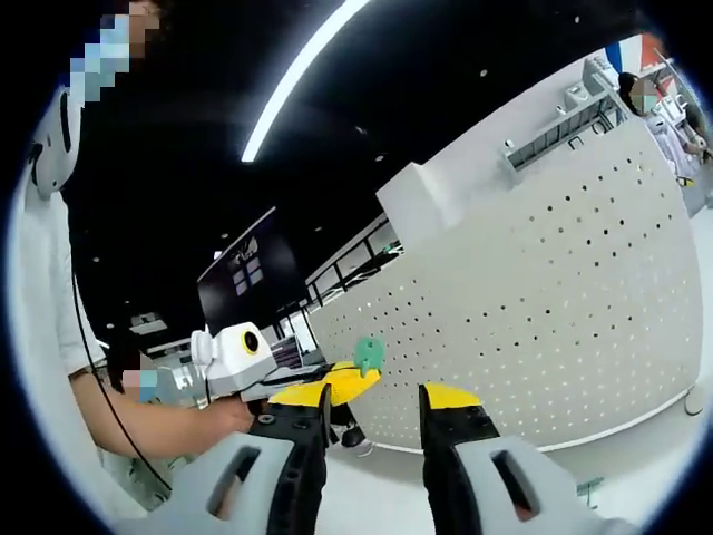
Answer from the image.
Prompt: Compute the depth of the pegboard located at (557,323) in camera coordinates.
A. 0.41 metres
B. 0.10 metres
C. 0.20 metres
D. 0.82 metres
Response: C. 0.20 metres

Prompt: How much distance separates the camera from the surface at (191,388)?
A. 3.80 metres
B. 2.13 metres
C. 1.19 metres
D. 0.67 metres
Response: A. 3.80 metres

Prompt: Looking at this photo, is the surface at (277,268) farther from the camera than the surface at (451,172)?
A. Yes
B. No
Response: B. No

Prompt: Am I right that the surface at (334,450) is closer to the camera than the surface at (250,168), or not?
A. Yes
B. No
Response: A. Yes

